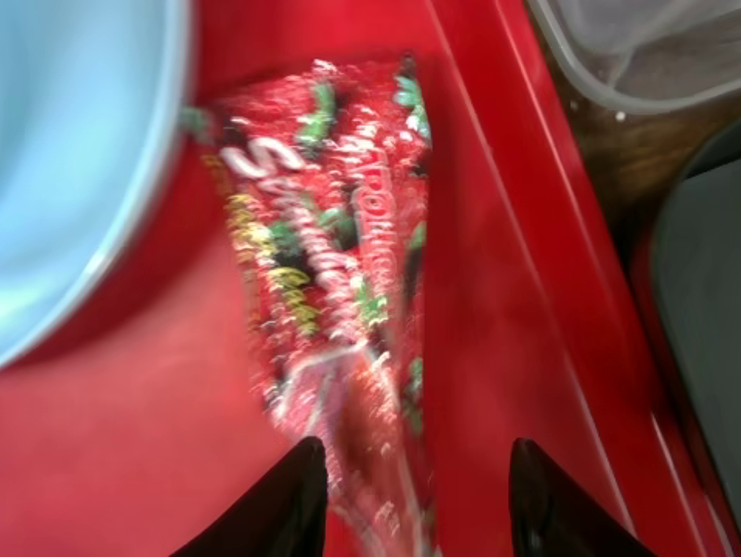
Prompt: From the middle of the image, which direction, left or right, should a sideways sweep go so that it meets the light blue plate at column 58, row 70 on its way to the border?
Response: left

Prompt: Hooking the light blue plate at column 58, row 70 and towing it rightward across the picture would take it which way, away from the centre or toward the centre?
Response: toward the centre

